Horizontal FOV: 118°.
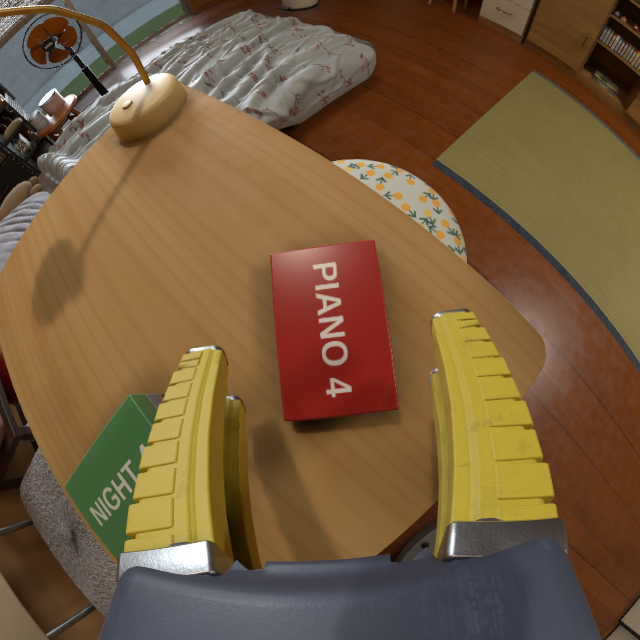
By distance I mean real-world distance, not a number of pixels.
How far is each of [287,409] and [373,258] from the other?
0.108 meters

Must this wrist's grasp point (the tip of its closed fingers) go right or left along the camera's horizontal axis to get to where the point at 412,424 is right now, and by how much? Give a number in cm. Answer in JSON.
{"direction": "right", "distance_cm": 5.4}

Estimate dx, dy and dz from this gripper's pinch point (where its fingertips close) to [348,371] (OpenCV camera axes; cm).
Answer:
(1.1, 0.6, 3.7)

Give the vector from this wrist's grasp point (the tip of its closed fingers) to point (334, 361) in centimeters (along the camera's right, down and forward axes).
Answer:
(0.3, 0.0, 3.9)

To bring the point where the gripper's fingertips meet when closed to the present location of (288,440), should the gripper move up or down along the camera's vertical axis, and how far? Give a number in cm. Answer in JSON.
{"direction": "down", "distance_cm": 5.4}

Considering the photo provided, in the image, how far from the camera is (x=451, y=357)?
0.333 ft

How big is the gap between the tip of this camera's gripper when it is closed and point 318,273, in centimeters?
7.5

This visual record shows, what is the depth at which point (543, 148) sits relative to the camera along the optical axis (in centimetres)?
97.4

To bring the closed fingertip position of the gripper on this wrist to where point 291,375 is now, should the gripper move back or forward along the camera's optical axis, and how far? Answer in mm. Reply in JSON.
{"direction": "forward", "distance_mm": 40}

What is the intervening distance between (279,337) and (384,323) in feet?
0.212

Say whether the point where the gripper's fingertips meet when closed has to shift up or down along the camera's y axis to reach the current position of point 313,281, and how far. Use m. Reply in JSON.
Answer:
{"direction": "up", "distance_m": 0.049}

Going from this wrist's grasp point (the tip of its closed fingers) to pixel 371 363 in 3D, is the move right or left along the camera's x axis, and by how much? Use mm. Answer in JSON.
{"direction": "right", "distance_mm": 25}

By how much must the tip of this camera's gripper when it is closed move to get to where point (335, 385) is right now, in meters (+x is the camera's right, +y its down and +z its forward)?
(0.004, 0.014, 0.036)

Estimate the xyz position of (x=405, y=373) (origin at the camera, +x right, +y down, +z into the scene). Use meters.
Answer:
(0.055, 0.035, 0.195)

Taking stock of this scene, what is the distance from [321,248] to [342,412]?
104mm

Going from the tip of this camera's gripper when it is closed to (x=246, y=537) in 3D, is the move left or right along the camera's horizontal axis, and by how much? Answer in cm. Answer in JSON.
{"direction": "left", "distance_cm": 2.9}

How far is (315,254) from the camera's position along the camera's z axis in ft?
0.652

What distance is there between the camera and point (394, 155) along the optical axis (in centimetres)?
101.9

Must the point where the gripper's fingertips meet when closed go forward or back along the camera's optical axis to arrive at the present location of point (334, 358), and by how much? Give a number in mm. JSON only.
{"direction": "forward", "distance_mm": 40}

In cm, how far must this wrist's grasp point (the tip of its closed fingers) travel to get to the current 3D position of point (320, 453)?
7.7
